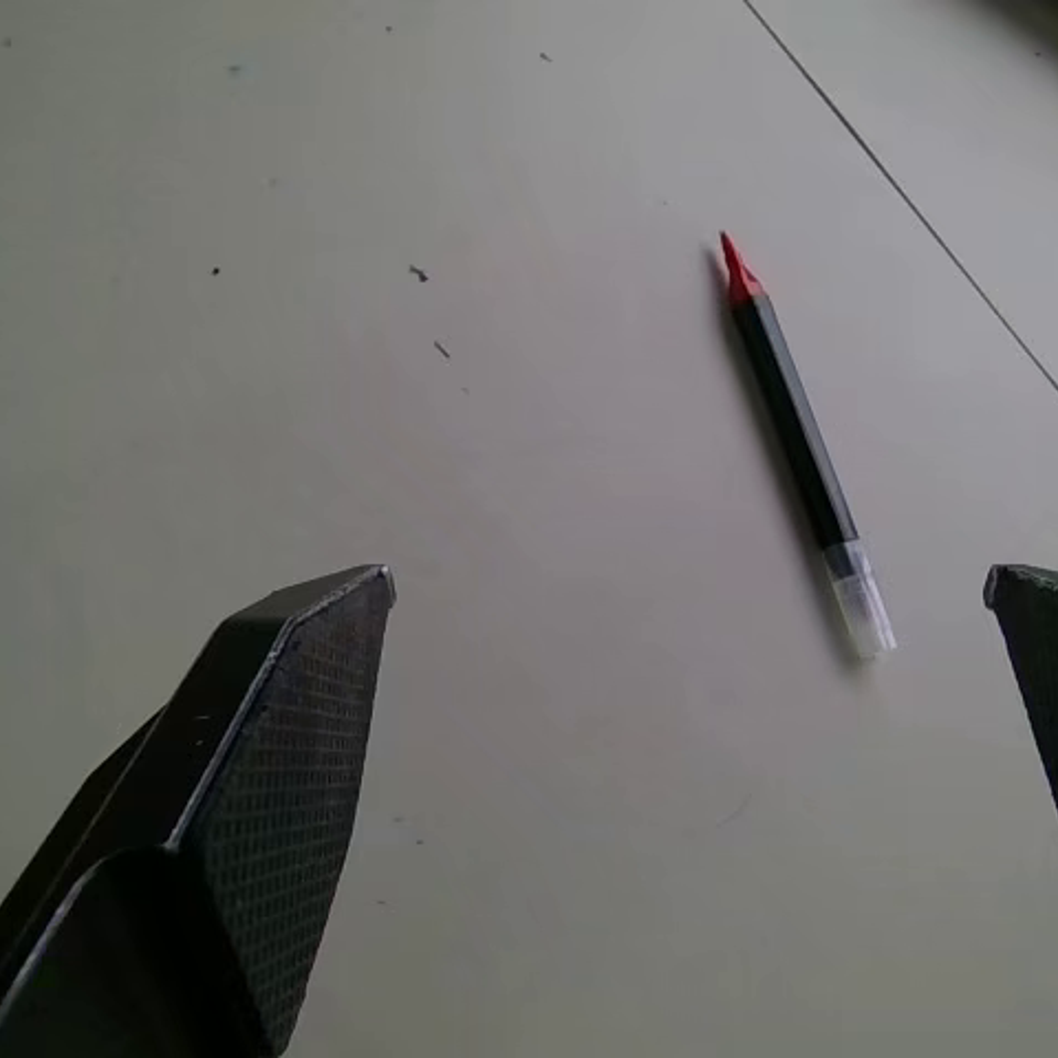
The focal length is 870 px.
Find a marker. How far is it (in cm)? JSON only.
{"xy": [832, 523], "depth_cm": 23.4}
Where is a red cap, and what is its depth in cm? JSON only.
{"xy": [743, 285], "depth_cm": 26.2}
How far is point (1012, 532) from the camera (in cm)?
28.3
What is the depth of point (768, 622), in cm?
23.6
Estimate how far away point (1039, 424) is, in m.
0.31
